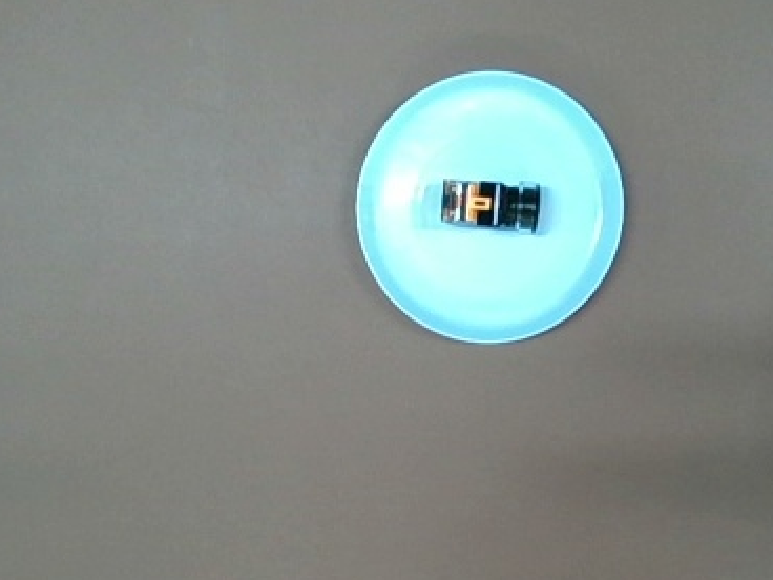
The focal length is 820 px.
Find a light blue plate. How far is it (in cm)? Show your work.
Location: (477, 284)
Endpoints: (490, 72), (490, 341)
Span in pixels = 341 - 72 = 269 px
Actual span ≈ 18.5 cm
Distance from the camera = focal length · actual span / span in pixels = 820 · 18.5 / 269 = 56.4 cm
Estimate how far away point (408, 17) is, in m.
0.563
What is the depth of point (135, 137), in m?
0.586
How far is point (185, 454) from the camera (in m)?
0.625
